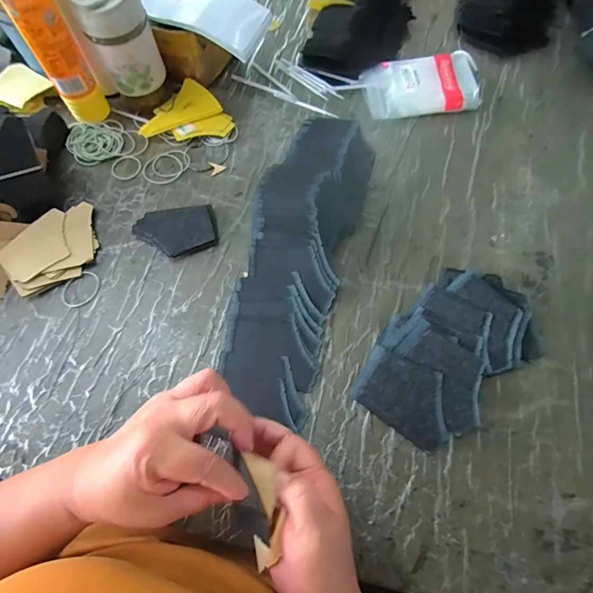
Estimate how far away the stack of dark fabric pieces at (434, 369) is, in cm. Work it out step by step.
Opposite edges: (509, 290), (388, 426)
Real size ≈ 20.3 cm
Size in pixels = sqrt((509 - 388)^2 + (426 - 290)^2) = 182 px
Focal length ≈ 360 px
Depth = focal length * real size / size in pixels = 360 * 20.3 / 182 = 40.2 cm
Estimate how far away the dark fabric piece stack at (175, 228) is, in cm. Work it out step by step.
Opposite edges: (132, 233), (216, 221)
Real size ≈ 11.0 cm
Size in pixels = sqrt((216 - 132)^2 + (233 - 221)^2) = 85 px
Depth = focal length * real size / size in pixels = 360 * 11.0 / 85 = 46.6 cm
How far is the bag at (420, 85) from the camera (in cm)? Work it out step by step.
Opposite edges: (364, 97), (478, 78)
Real size ≈ 17.9 cm
Size in pixels = sqrt((478 - 364)^2 + (97 - 78)^2) = 116 px
Depth = focal length * real size / size in pixels = 360 * 17.9 / 116 = 55.6 cm
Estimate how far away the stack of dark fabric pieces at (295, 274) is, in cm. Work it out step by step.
Opposite edges: (334, 119), (255, 414)
Real size ≈ 36.3 cm
Size in pixels = sqrt((334 - 255)^2 + (414 - 119)^2) = 305 px
Depth = focal length * real size / size in pixels = 360 * 36.3 / 305 = 42.8 cm
